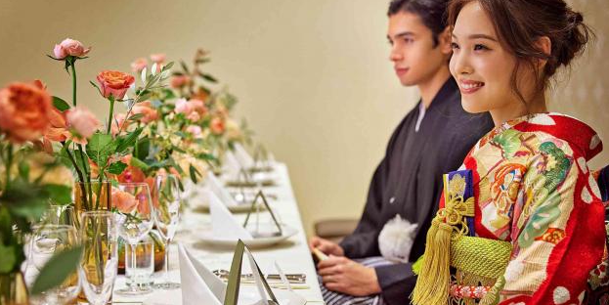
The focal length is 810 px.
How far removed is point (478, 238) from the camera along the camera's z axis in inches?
59.3

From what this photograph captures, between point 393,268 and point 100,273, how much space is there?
1.27m

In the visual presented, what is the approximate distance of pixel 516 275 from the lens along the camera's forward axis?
54.7 inches

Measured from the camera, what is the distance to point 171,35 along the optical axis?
5603 millimetres

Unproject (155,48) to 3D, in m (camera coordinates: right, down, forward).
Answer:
(-1.02, -0.72, 5.61)

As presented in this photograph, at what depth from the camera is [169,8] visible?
18.4ft

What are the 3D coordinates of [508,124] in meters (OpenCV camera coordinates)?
(0.40, -0.05, 1.57)

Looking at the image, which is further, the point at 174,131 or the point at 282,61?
the point at 282,61

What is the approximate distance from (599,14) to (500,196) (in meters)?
1.68

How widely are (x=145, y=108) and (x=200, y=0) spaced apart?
12.7 feet

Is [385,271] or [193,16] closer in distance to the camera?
[385,271]

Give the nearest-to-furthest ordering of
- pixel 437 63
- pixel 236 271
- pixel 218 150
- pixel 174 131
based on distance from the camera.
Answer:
pixel 236 271
pixel 174 131
pixel 437 63
pixel 218 150

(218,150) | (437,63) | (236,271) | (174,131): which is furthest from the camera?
(218,150)

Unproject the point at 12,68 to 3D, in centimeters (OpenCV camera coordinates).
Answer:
(-200, -57, 559)

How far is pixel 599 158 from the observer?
9.67ft

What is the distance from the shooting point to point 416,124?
2.81m

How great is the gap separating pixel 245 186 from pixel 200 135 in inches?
54.2

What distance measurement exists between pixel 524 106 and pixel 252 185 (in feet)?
7.71

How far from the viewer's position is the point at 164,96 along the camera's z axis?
8.43 feet

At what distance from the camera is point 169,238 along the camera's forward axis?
5.61 ft

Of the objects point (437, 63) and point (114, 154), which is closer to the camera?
point (114, 154)

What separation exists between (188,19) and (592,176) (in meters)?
4.47

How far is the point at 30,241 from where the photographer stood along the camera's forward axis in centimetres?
115
